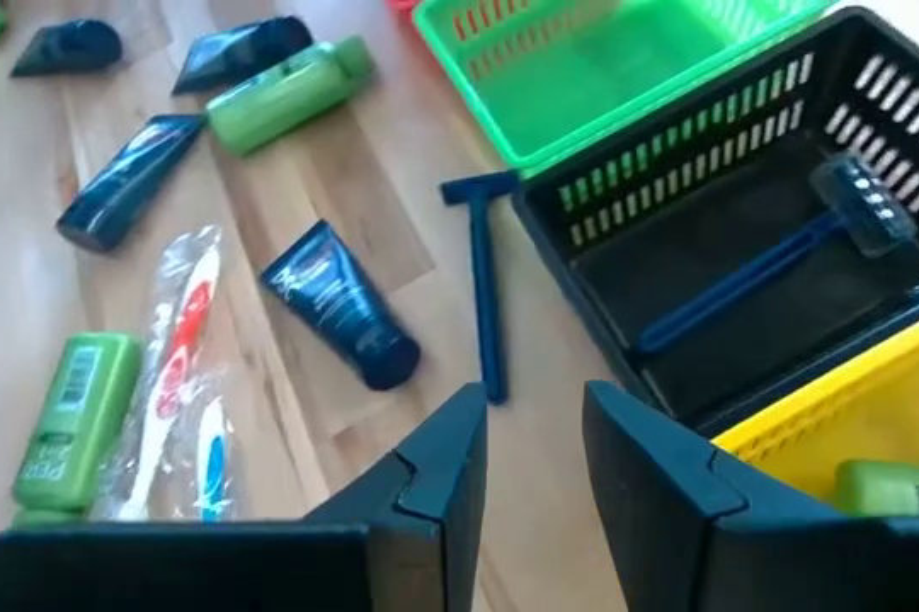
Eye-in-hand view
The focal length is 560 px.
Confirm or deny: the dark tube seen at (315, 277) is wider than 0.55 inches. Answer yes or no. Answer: Yes.
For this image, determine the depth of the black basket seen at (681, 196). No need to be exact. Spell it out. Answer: Ten inches.
